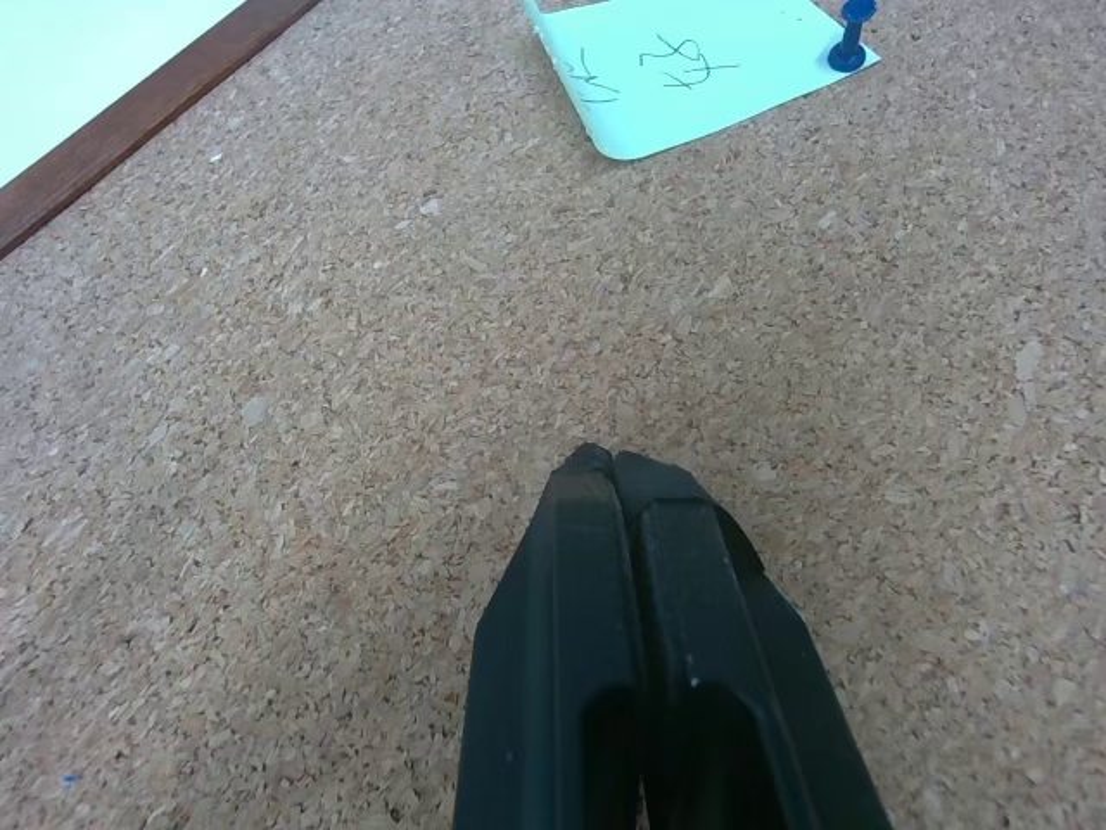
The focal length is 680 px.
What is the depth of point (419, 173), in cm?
14.5
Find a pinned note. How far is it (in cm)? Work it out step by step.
Location: (693, 68)
Edges: (560, 80), (839, 80)
Apparent size = 839 − 560 = 279 px
Physical size ≈ 6.0 cm
Distance from the camera = focal length × physical size ÷ apparent size = 680 × 6.0 ÷ 279 = 14.6 cm
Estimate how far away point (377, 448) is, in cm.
11.4
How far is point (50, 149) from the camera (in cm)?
16.4
